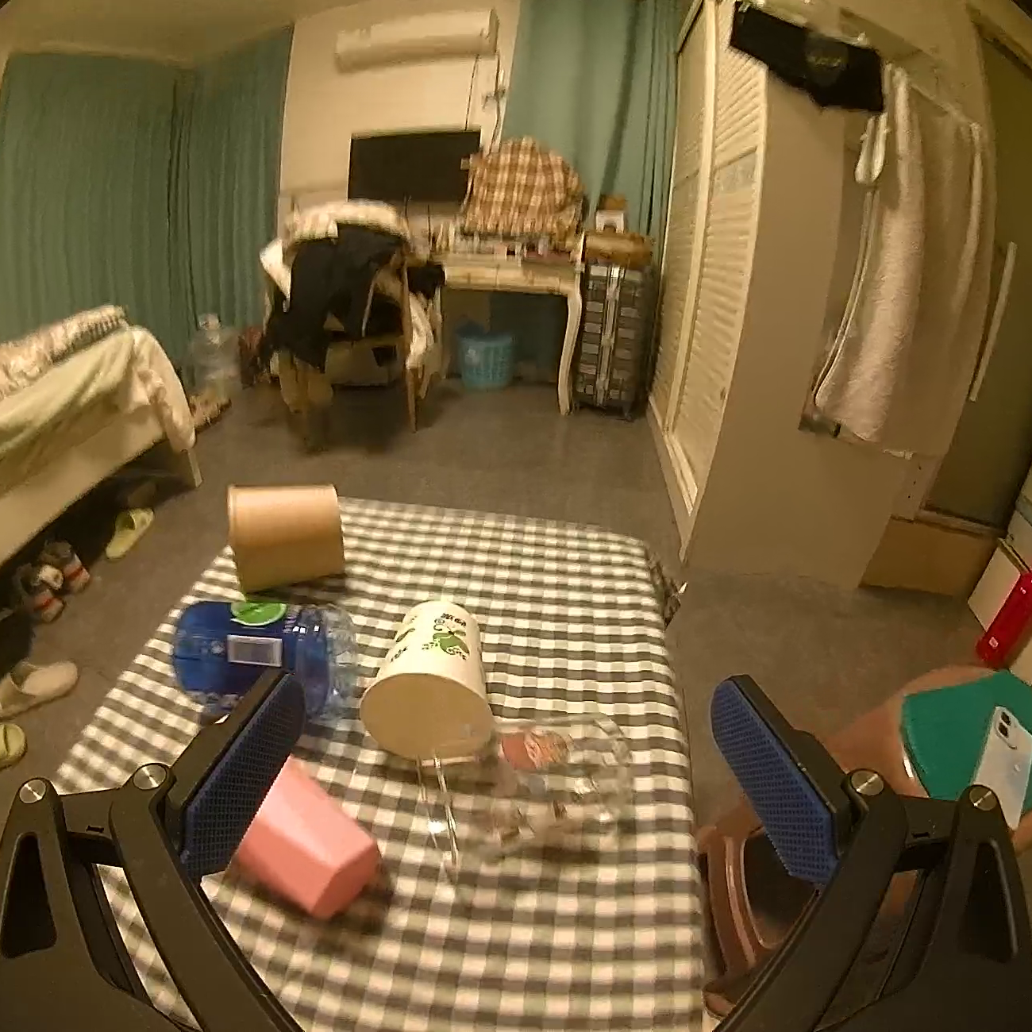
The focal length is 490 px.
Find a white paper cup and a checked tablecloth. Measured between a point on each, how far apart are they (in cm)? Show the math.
White paper cup: pixel (432, 675), depth ≈ 22.8 cm
Checked tablecloth: pixel (575, 588), depth ≈ 39.9 cm
Offset across the image ≈ 9.4 cm
Depth offset = 39.9 - 22.8 = 17.1 cm
Distance = sqrt(offset across the image^2 + depth offset^2) = sqrt(9.4^2 + 17.1^2) = 19.5 cm
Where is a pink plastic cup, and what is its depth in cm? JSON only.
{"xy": [309, 846], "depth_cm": 16.1}
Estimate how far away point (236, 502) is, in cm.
32.9
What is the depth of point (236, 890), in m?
0.170
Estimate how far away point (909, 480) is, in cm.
102.7
